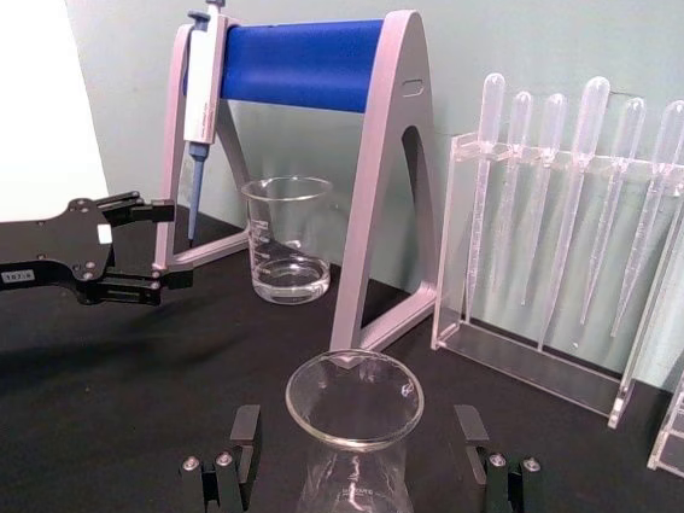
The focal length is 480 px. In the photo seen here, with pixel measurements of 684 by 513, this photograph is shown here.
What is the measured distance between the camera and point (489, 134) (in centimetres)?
35.7

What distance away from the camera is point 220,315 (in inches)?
18.80

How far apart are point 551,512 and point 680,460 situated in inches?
3.99

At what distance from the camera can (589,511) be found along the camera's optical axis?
0.904 feet

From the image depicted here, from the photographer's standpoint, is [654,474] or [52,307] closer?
[654,474]

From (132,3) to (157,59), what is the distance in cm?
9.5

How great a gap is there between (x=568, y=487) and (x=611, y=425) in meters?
0.072

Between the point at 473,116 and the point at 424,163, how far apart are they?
6.5cm

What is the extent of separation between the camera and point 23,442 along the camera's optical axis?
1.050 ft

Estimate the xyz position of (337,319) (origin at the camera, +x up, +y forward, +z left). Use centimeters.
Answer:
(-5.2, 39.1, 0.4)

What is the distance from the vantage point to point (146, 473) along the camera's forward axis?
0.296 m

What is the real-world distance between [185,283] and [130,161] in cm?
66.9

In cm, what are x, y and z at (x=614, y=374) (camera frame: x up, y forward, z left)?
(-9.8, 39.1, -22.6)

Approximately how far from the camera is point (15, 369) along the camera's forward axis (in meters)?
0.394

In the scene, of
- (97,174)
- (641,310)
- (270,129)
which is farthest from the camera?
(97,174)

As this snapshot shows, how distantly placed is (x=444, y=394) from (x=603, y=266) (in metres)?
0.162

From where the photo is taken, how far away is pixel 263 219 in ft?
1.514

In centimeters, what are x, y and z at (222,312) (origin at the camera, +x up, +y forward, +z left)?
(-5.7, 48.3, 12.2)

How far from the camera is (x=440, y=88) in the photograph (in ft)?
1.410

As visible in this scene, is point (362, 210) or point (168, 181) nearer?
point (362, 210)

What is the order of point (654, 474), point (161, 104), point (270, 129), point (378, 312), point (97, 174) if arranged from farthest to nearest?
point (97, 174) → point (161, 104) → point (270, 129) → point (378, 312) → point (654, 474)

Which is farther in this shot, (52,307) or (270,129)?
(270,129)

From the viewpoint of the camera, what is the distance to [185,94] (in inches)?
19.79
